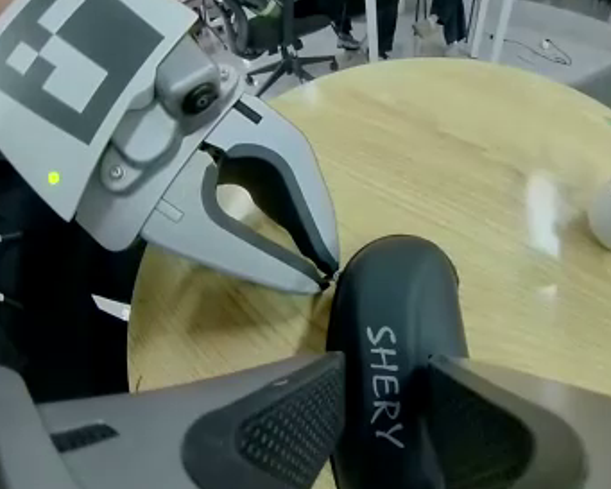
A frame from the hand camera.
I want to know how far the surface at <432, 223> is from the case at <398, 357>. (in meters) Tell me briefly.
It comes to 0.121 m.
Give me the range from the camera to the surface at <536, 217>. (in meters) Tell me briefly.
Estimated at 0.162 m.
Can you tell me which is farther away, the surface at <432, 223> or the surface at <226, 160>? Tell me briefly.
The surface at <432, 223> is further away.
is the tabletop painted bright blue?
no, it's a light wood colour.
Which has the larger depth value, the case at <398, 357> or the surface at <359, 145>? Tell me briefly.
The surface at <359, 145>, by depth.
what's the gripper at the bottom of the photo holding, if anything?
a dark case with white lettering
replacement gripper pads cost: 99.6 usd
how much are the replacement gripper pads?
99.6 usd
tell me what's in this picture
two grey grippers are at a dark case marked "shery" over a round light wood table, with an office chair in the background.
